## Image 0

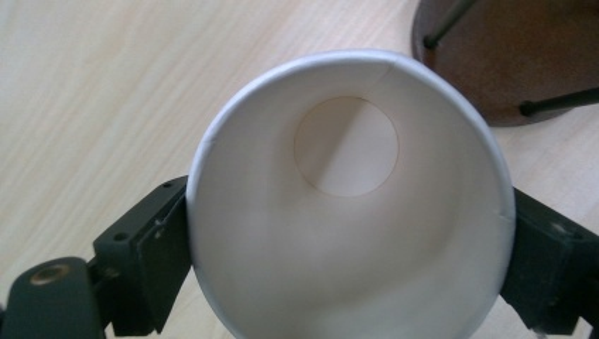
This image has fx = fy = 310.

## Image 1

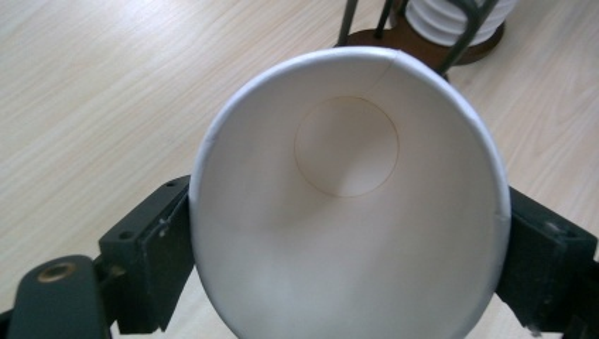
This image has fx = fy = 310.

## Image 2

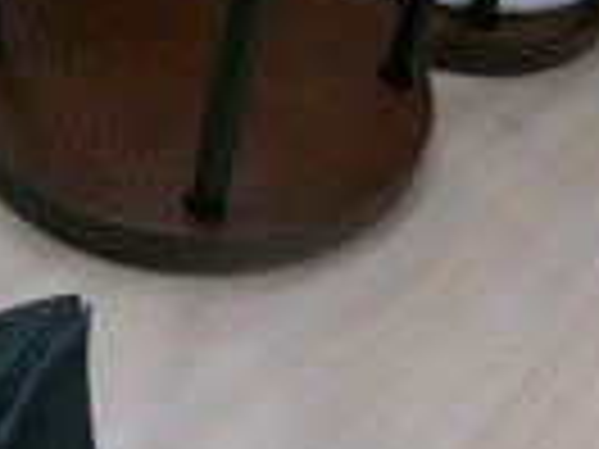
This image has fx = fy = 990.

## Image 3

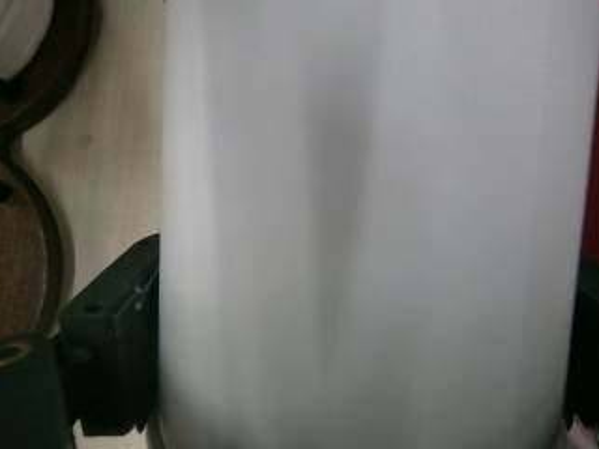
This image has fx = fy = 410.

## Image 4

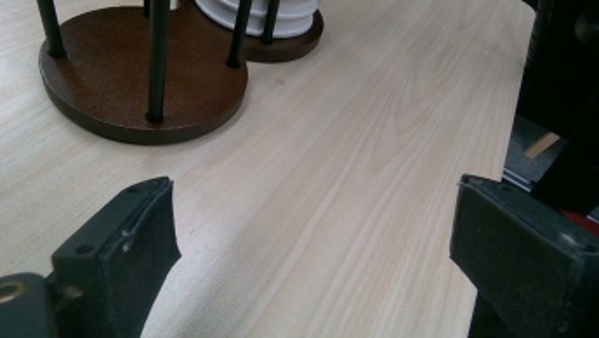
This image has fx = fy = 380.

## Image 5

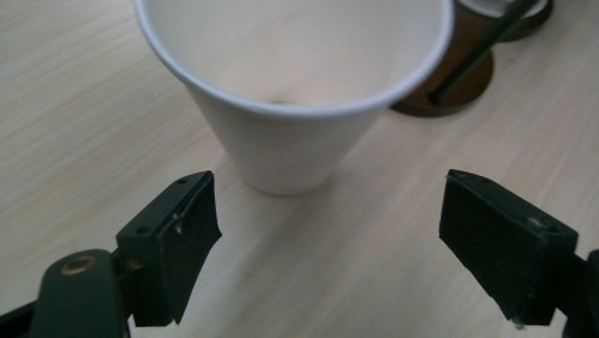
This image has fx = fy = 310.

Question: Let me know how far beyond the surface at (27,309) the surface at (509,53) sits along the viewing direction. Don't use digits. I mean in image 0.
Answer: One hundred sixteen millimetres.

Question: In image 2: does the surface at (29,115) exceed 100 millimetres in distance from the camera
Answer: Yes.

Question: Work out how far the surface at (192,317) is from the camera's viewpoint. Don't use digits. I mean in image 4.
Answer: One hundred forty millimetres.

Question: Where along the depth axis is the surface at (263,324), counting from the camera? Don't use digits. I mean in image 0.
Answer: Eighty-six millimetres.

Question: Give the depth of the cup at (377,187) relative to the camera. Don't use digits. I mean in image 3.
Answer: Fifty millimetres.

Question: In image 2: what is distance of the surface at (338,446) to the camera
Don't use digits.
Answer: One hundred seventy-four millimetres.

